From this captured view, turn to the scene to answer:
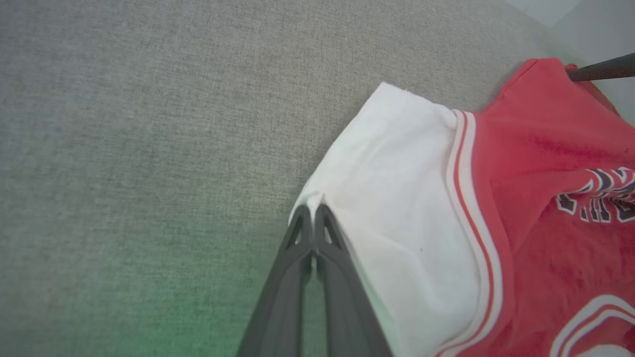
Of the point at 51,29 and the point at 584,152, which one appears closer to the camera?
the point at 51,29

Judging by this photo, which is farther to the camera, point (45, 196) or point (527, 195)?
point (527, 195)

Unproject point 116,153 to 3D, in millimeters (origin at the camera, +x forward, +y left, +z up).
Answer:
(100, 83, 7)

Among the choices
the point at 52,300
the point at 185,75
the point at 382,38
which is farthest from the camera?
the point at 382,38

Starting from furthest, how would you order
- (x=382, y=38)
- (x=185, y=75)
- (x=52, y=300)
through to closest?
(x=382, y=38) > (x=185, y=75) > (x=52, y=300)

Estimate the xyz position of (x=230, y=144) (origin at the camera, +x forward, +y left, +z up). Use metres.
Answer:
(0.113, 0.039, 0.012)

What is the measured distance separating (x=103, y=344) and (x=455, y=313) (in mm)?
147

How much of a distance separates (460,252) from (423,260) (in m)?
0.020

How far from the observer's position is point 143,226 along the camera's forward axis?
96mm

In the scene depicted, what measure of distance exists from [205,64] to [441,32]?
0.547ft

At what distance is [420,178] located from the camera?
13.3cm

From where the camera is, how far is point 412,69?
0.155m

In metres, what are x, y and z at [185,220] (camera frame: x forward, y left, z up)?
(0.101, 0.054, -0.021)

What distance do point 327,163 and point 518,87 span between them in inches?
6.59

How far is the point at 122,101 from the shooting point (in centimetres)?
10.5

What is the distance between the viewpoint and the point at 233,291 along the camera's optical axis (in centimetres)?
9.9

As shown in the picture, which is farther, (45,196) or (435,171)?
(435,171)

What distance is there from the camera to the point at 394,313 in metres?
0.109

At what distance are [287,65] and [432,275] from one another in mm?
132

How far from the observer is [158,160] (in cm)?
10.4

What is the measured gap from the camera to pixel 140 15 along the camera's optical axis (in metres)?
0.121

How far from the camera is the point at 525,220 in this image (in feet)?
0.455

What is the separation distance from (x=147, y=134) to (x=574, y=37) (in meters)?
0.408
